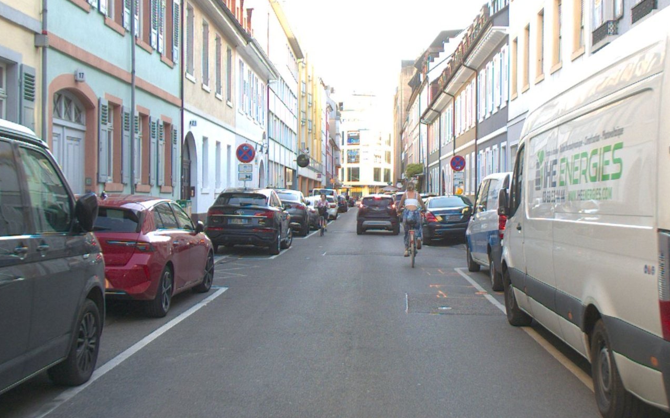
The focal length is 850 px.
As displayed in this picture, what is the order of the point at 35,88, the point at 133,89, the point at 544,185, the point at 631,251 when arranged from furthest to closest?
1. the point at 133,89
2. the point at 35,88
3. the point at 544,185
4. the point at 631,251

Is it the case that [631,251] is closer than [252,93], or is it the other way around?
[631,251]

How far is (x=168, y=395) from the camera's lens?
6.76m

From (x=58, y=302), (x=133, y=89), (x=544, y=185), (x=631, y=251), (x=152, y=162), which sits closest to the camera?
(x=631, y=251)

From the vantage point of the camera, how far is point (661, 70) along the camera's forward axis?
4659mm

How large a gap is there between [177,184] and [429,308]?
1637cm

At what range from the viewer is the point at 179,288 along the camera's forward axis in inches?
443

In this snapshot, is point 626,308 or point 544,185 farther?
point 544,185

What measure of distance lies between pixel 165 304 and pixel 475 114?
1387 inches

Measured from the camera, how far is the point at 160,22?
23982 mm

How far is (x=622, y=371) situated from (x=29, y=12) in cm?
1267

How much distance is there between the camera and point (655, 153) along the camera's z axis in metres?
4.66

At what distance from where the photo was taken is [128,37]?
2094 centimetres

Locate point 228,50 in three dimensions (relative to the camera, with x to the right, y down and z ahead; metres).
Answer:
(-4.49, -6.43, 36.18)

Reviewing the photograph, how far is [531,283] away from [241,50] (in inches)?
1240

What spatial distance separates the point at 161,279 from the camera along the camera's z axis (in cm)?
1042

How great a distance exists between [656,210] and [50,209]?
13.7 ft

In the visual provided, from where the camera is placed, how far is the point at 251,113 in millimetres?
42981

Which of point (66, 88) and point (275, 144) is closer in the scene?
point (66, 88)

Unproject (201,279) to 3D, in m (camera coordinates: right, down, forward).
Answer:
(-1.96, 0.99, 12.70)

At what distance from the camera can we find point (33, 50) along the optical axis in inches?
595

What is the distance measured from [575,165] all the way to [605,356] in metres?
1.48

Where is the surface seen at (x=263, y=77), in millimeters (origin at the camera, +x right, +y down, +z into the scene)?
(-3976, -6957, 47248)
